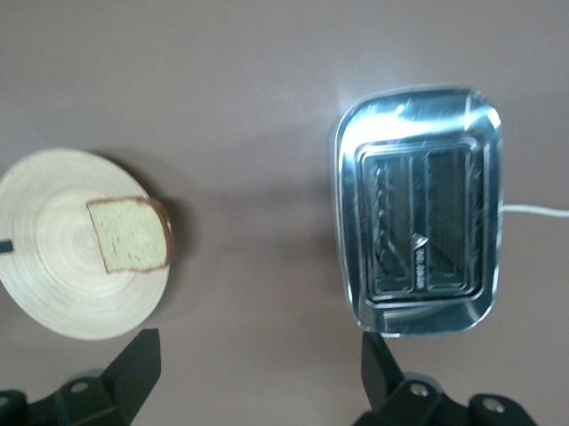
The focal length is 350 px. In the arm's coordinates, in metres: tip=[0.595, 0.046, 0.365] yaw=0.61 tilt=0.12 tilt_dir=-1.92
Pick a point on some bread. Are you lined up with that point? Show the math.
Bread: at (133, 232)
Going straight down, the gripper lands at: (300, 209)
Error right in the picture ≈ -0.257 m
Error up in the picture ≈ -0.034 m
Picture right, in the arm's axes = (cos(yaw), sin(yaw)) = (cos(0.61), sin(0.61)) = (0.820, 0.573)
Picture up, in the arm's axes = (-sin(yaw), cos(yaw)) = (-0.573, 0.820)
Move = error right * picture right + error up * picture up = -0.257 * (0.820, 0.573) + (-0.034) * (-0.573, 0.820) = (-0.191, -0.175) m
Goal = tip + move = (0.595, 0.046) + (-0.191, -0.175) = (0.404, -0.129) m
Distance to move = sqrt((-0.191)^2 + (-0.175)^2) = 0.259 m
Lined up (within 0.02 m)? 0.259 >= 0.02, so no
